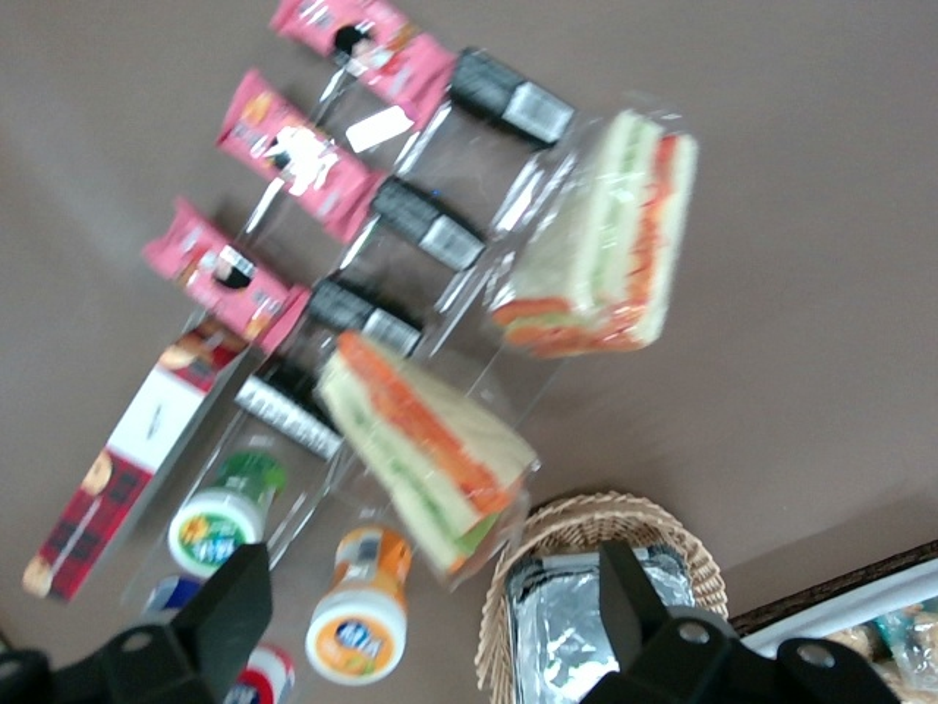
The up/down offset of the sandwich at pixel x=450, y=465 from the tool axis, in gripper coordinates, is 0.021 m down.
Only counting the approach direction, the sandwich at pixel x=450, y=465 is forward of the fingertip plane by 0.132 m.
